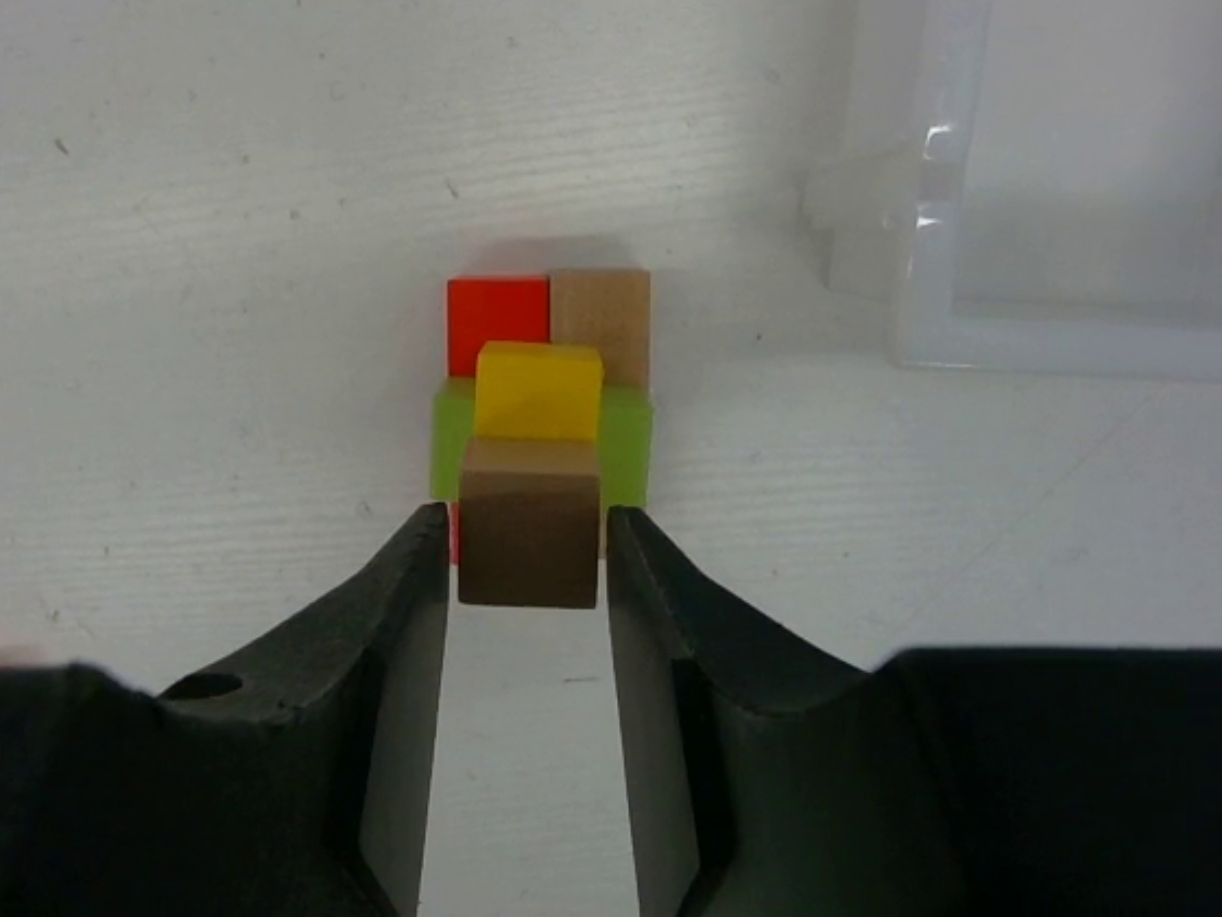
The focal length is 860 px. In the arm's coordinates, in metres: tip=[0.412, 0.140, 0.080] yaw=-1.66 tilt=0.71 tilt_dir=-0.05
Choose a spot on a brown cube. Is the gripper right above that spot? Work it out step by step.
Brown cube: at (531, 501)
Spot straight below the gripper: (533, 509)
Offset right in the image ≈ 0.000 m
Offset up in the image ≈ 0.002 m
Image right, in the arm's axes = (cos(yaw), sin(yaw)) = (cos(-1.66), sin(-1.66)) = (-0.089, -0.996)
Image up, in the arm's axes = (-sin(yaw), cos(yaw)) = (0.996, -0.089)
Move = offset right · image right + offset up · image up = 0.000 · (-0.089, -0.996) + 0.002 · (0.996, -0.089) = (0.002, 0.000) m
New position = tip + move = (0.412, 0.140) + (0.002, 0.000) = (0.414, 0.140) m
Distance to move = √(0.002² + 0.000²) = 0.002 m
Lined up (within 0.02 m)? 0.002 < 0.02, so yes
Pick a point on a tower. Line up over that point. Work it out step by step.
Tower: at (540, 394)
Spot straight below the gripper: (533, 509)
Offset right in the image ≈ 0.000 m
Offset up in the image ≈ 0.017 m
Image right, in the arm's axes = (cos(yaw), sin(yaw)) = (cos(-1.66), sin(-1.66)) = (-0.089, -0.996)
Image up, in the arm's axes = (-sin(yaw), cos(yaw)) = (0.996, -0.089)
Move = offset right · image right + offset up · image up = 0.000 · (-0.089, -0.996) + 0.017 · (0.996, -0.089) = (0.017, -0.002) m
New position = tip + move = (0.412, 0.140) + (0.017, -0.002) = (0.429, 0.138) m
Distance to move = √(0.017² + (-0.002)²) = 0.017 m
Lined up to begin with (within 0.02 m)? 0.017 < 0.02, so yes
